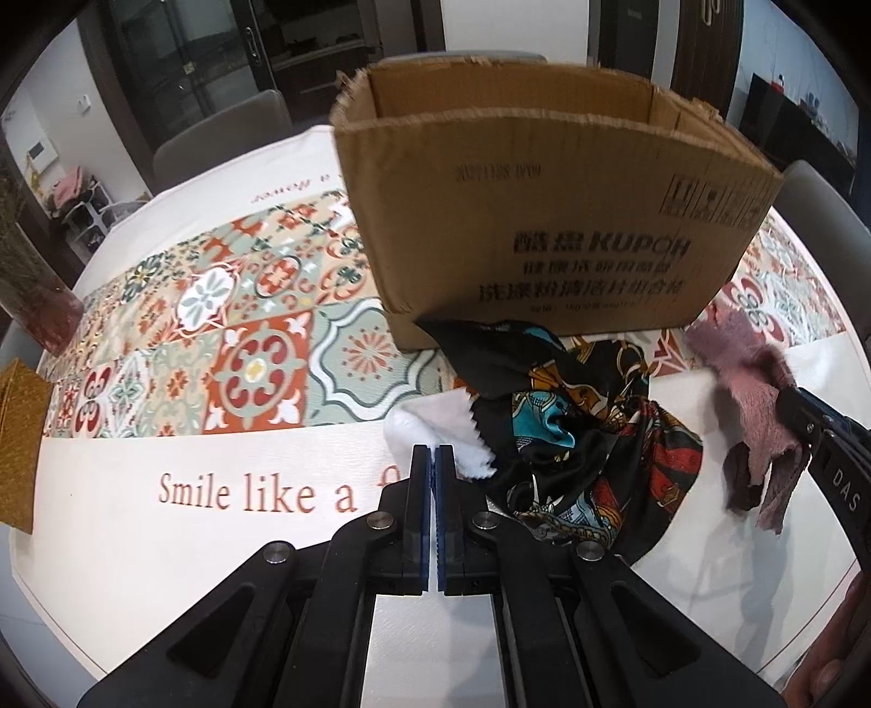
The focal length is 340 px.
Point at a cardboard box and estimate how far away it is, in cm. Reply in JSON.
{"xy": [544, 229], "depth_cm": 13.3}
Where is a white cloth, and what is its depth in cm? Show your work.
Position in the image: (435, 430)
Edges: (389, 451), (478, 432)
Apparent size = sqrt((478 - 389)**2 + (451 - 432)**2) = 91 px
True size ~ 4.7 cm
Distance = focal length * true size / apparent size = 340 * 4.7 / 91 = 17.6 cm
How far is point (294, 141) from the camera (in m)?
0.485
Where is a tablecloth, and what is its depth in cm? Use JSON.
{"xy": [218, 517], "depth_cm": 18.0}
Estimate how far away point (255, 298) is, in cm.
27.4
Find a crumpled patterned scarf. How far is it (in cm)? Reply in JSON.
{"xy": [577, 435], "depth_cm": 14.9}
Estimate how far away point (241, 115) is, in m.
0.463
